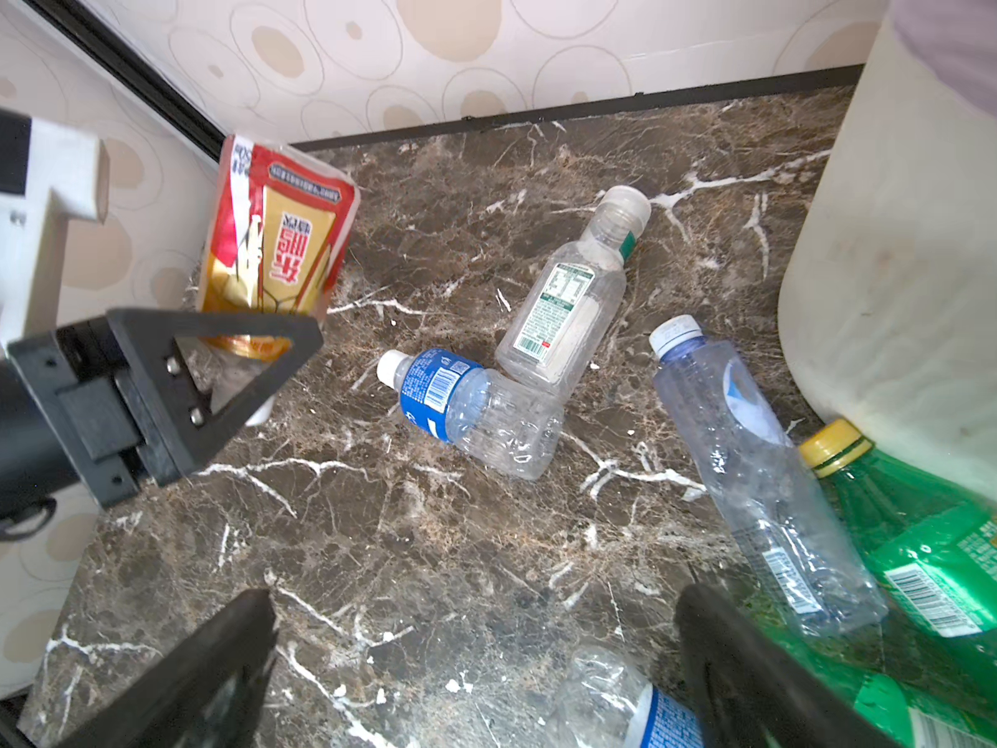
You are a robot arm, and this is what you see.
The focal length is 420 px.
Prompt: Moving forward 50 centimetres, would the gripper's fingertips stop short of the green-and-white label at x=567, y=301? Write 1 for yes and 0 for no.
Response: 0

Prompt: To bring the blue-labelled bottle at x=461, y=404 to the red-and-gold label at x=275, y=247, is the motion to the right or to the left in the image?
Response: left

Prompt: Does sliding the red-and-gold label at x=275, y=247 across to the green-and-white label at x=567, y=301 bring it closer to the camera or take it farther from the camera?
Response: farther

